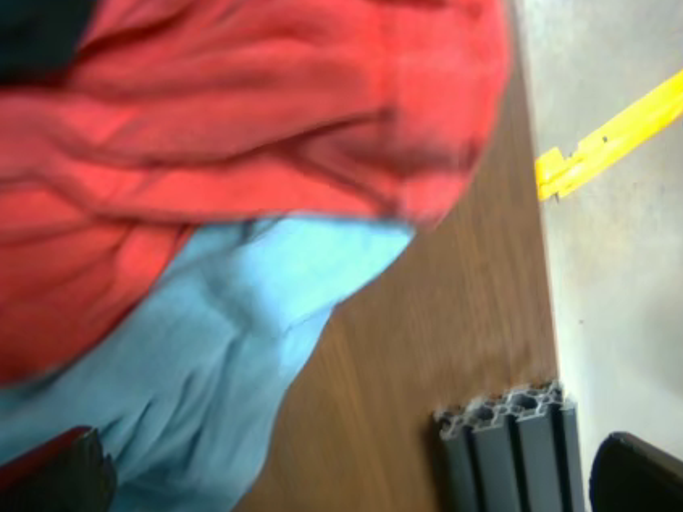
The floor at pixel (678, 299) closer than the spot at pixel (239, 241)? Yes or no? no
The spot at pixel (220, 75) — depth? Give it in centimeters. It's about 14.9 cm away.
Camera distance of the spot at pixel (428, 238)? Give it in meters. That's 0.218 m.
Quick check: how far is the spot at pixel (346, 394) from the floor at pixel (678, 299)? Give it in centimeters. They're about 119.5 cm apart.
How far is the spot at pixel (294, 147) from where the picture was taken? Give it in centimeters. The spot at pixel (294, 147) sits about 15.2 cm away.
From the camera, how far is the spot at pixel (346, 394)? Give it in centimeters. Its depth is about 24.0 cm.
